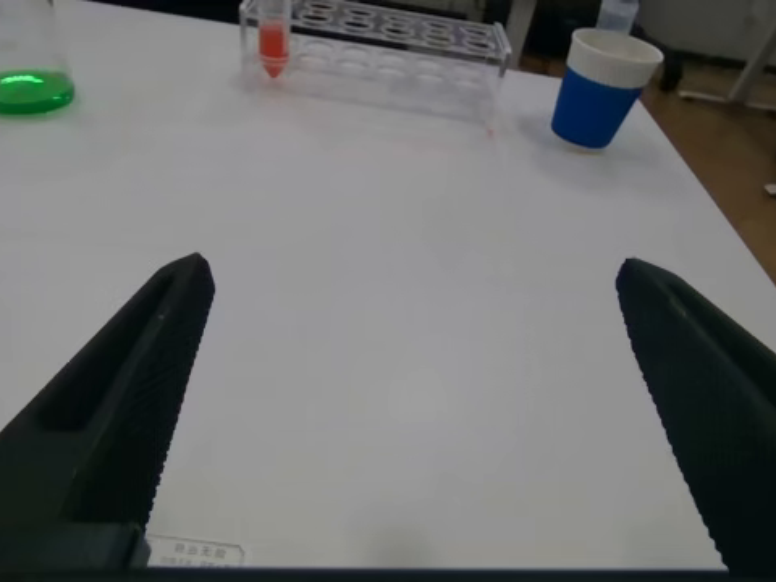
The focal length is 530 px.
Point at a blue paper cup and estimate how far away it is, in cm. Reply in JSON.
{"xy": [615, 62], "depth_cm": 43.5}
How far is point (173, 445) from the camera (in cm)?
23.8
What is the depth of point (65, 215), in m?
0.337
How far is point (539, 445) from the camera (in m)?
0.265
